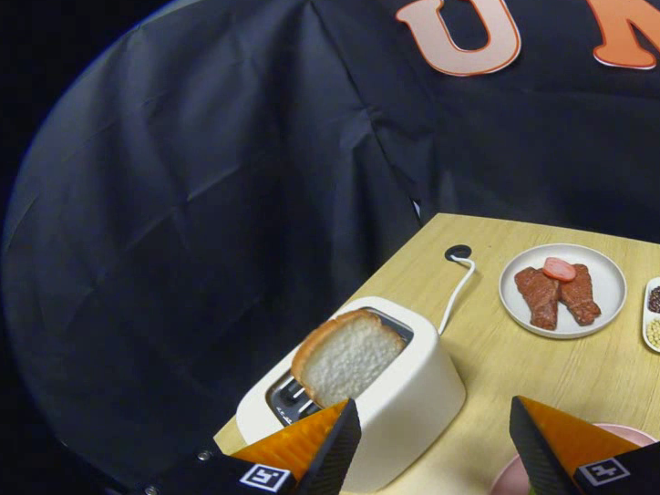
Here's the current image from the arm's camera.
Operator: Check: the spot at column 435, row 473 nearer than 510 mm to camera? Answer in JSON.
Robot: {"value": true}
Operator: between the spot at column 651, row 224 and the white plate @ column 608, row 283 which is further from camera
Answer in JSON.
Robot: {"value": "spot at column 651, row 224"}
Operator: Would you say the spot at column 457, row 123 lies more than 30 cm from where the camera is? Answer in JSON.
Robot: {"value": true}
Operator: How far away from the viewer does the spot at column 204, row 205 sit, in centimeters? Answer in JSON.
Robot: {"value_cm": 76.3}
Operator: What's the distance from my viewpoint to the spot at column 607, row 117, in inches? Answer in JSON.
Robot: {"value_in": 13.1}
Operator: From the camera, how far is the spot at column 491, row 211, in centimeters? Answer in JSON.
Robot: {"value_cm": 80.5}
